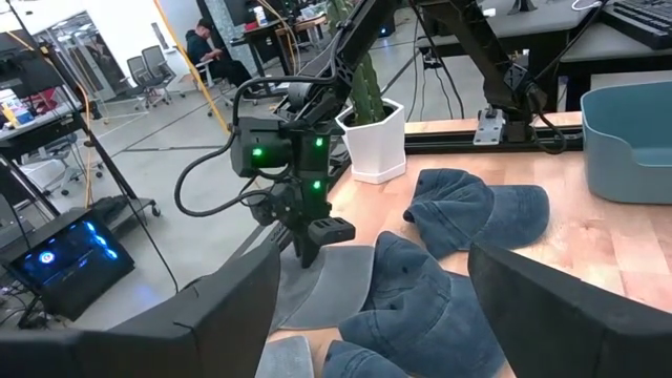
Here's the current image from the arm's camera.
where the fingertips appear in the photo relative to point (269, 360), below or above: Above.
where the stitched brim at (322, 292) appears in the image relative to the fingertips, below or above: Below.
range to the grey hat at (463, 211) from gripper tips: 0.443 meters.
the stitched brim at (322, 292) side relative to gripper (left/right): Left.
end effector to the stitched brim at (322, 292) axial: 0.294 meters.
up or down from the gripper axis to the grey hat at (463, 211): Down.
